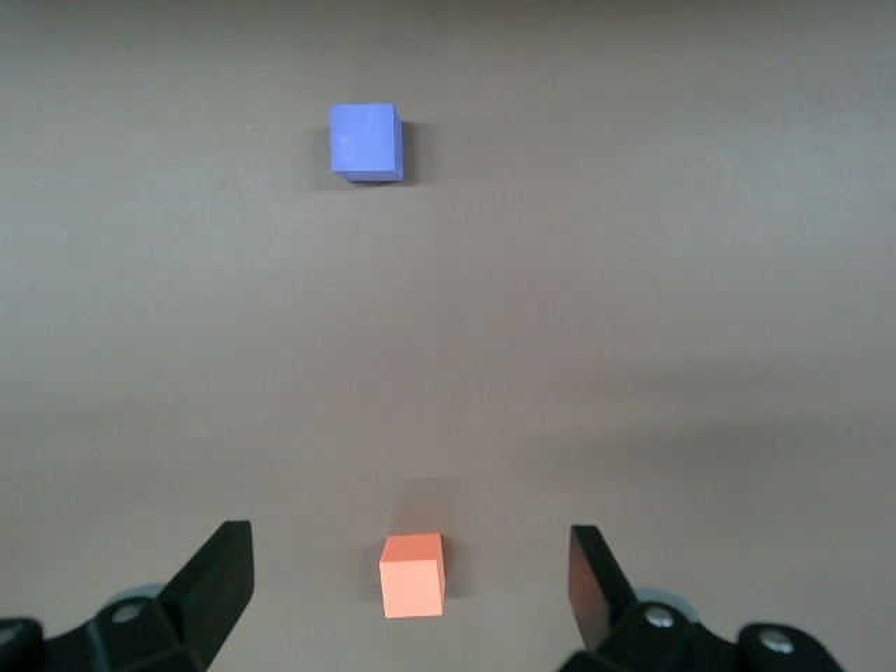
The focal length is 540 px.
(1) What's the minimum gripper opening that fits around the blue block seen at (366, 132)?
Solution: 6.5 cm
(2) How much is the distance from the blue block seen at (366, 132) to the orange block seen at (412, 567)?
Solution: 43.6 cm
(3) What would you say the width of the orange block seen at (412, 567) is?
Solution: 6.6 cm
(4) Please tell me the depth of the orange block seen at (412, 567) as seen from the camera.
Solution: 56.3 cm
